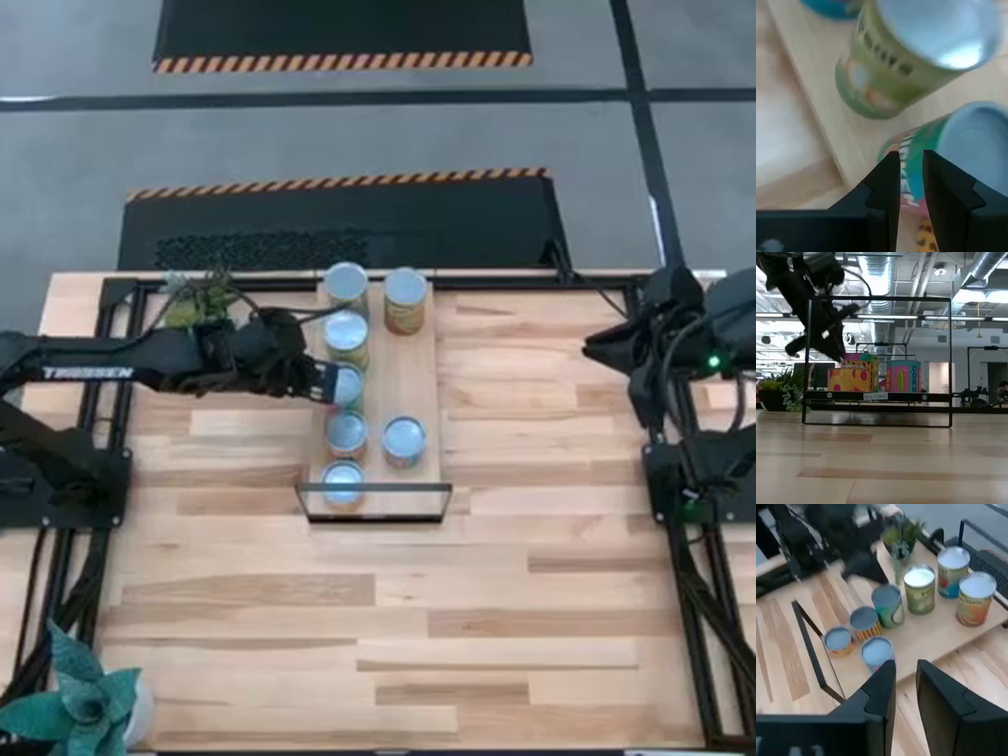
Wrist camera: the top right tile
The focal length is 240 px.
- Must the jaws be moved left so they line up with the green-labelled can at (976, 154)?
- No.
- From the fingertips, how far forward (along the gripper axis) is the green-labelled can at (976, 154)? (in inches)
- 0.8 in.
